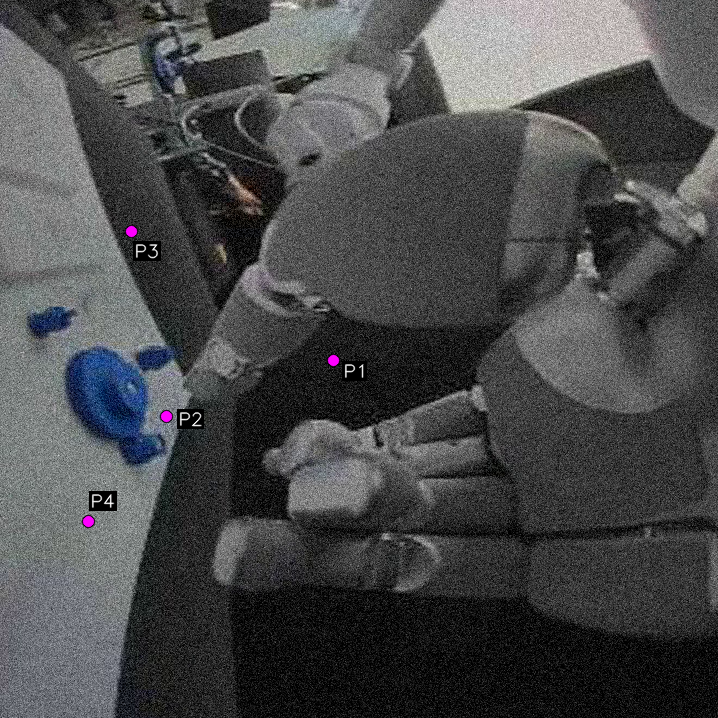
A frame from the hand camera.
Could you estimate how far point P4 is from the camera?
Approx. 10.4cm

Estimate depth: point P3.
Approx. 29.1cm

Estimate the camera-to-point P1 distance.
Approx. 144.5cm

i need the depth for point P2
Approx. 23.7cm

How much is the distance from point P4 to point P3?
Approx. 32.1cm

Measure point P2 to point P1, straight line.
Approx. 121.0cm

